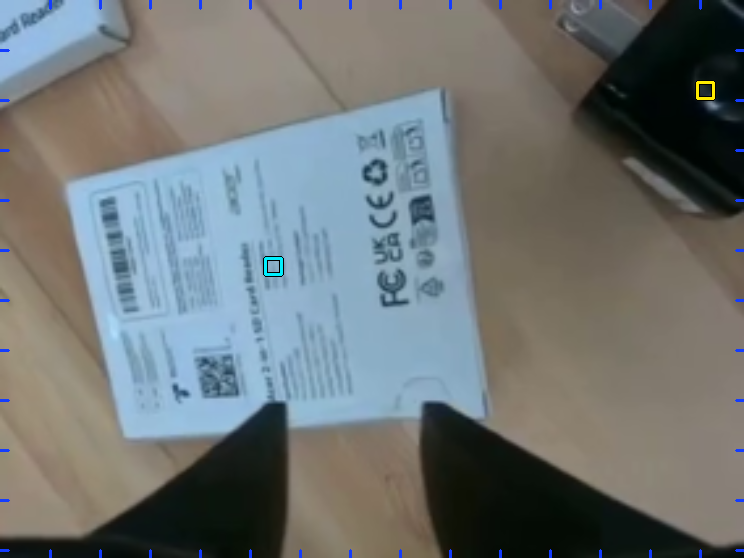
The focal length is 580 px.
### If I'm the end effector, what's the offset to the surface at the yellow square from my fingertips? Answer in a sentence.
From the current fingertip position, the surface at the yellow square is reached by moving 2.6 inches to the right, 2.4 inches up and 0.8 inches forward.

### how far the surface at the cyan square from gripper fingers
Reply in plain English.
Distance from the fingertips to the surface at the cyan square: 2.5 inches.

